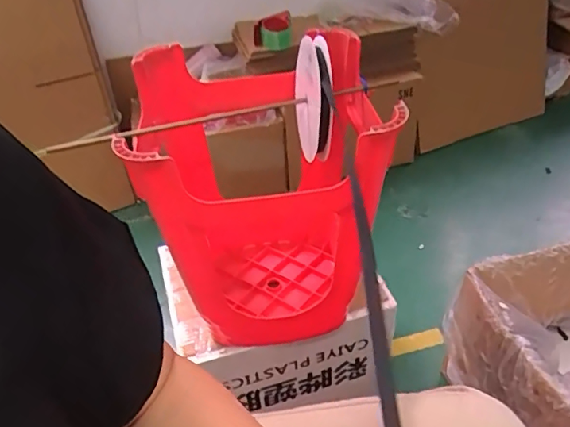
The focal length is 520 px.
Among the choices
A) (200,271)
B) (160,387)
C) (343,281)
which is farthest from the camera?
(343,281)

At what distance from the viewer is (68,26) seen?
1.52 m

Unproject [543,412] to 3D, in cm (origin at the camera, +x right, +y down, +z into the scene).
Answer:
(40.7, 31.4, 81.5)

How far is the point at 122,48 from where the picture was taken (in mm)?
1657

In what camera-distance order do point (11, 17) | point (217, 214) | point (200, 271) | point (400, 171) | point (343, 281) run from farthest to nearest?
point (400, 171)
point (11, 17)
point (343, 281)
point (200, 271)
point (217, 214)

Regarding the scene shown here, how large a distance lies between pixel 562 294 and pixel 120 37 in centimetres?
143.7

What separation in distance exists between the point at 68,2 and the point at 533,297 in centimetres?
145.1

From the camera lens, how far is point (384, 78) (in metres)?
1.94

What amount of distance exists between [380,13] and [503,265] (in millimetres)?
957

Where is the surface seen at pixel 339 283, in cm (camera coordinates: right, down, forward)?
(9.1, 11.8, 87.0)

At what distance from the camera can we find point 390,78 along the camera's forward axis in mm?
1903

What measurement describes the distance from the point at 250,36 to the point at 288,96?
2.753 feet

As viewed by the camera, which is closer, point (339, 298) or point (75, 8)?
point (339, 298)

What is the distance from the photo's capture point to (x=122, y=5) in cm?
161.8

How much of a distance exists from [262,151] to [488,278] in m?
0.89

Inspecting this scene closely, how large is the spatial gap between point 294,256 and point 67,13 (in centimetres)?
103.3

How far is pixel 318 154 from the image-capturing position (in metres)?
0.84

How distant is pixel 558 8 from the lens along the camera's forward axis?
1.94 m

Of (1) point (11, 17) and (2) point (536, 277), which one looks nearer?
(2) point (536, 277)

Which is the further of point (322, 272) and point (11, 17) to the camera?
point (11, 17)

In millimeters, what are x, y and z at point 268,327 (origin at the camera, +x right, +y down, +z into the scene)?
(-28, 190, 862)

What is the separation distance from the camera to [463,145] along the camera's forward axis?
1903 mm

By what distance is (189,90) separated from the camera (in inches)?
36.36
